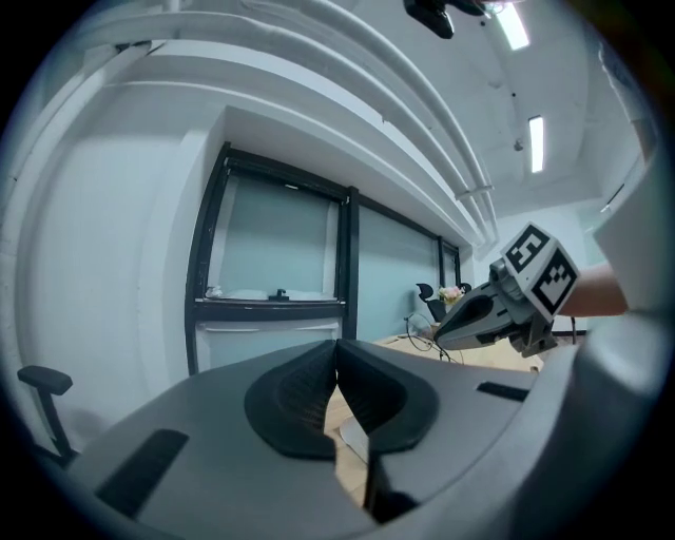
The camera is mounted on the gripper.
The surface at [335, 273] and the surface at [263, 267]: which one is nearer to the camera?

The surface at [263, 267].

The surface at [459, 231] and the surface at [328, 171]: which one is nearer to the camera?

The surface at [328, 171].

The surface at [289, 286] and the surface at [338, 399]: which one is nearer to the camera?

The surface at [338, 399].

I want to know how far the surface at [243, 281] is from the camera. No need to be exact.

77cm.

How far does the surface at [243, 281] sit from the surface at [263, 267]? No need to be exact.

13cm.

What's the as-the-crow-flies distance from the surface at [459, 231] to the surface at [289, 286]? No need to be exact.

245cm.

